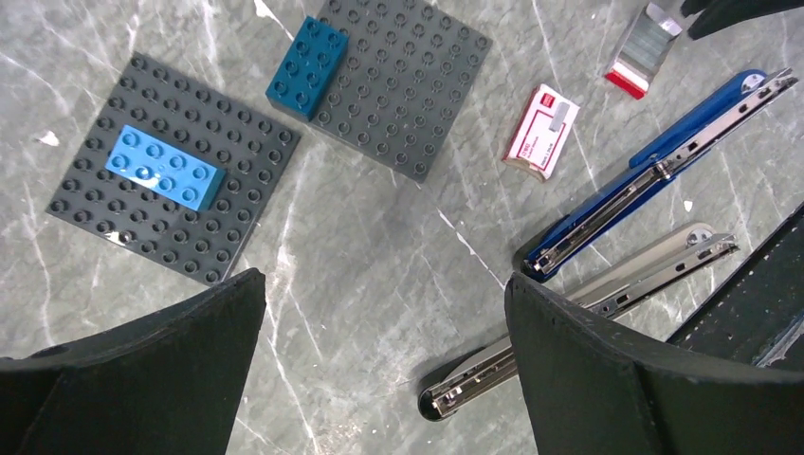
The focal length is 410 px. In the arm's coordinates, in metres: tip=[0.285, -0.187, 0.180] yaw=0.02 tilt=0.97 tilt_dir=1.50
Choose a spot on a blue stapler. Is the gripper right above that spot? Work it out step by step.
Blue stapler: pixel (749, 92)
Where the gripper would land: (365, 269)
Offset right in the picture ≈ 0.307 m
Offset up in the picture ≈ 0.147 m
Picture right, in the arm's axes = (cos(yaw), sin(yaw)) = (cos(0.02), sin(0.02)) = (1.000, 0.020)
Picture up, in the arm's axes = (-sin(yaw), cos(yaw)) = (-0.020, 1.000)
Move = offset right × picture right + offset up × picture up = 0.307 × (1.000, 0.020) + 0.147 × (-0.020, 1.000) = (0.304, 0.153) m
Goal = tip + move = (0.285, -0.187) + (0.304, 0.153) = (0.589, -0.034) m
Distance to move = √(0.304² + 0.153²) = 0.340 m
Lined up (within 0.02 m)? 0.340 ≥ 0.02, so no
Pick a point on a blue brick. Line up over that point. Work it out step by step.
Blue brick: pixel (149, 161)
Where the gripper would land: (365, 269)
Offset right in the picture ≈ -0.144 m
Offset up in the picture ≈ 0.070 m
Picture right, in the arm's axes = (cos(yaw), sin(yaw)) = (cos(0.02), sin(0.02)) = (1.000, 0.020)
Picture up, in the arm's axes = (-sin(yaw), cos(yaw)) = (-0.020, 1.000)
Move = offset right × picture right + offset up × picture up = -0.144 × (1.000, 0.020) + 0.070 × (-0.020, 1.000) = (-0.145, 0.067) m
Goal = tip + move = (0.285, -0.187) + (-0.145, 0.067) = (0.140, -0.120) m
Distance to move = √((-0.145)² + 0.067²) = 0.160 m
Lined up to begin with (within 0.02 m)? 0.160 ≥ 0.02, so no
